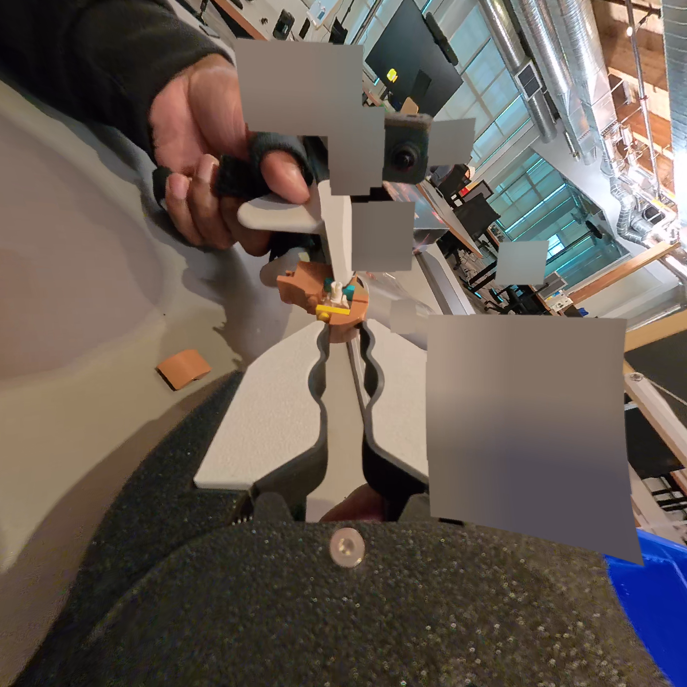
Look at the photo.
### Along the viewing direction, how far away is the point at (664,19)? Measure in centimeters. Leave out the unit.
227.9

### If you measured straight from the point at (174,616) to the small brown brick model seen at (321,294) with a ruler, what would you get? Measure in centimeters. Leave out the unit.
12.2

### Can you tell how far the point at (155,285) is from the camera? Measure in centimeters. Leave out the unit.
18.3

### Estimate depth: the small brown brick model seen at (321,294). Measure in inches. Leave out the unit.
5.7

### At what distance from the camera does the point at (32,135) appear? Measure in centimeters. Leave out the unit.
18.6

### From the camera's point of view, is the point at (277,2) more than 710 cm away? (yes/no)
no

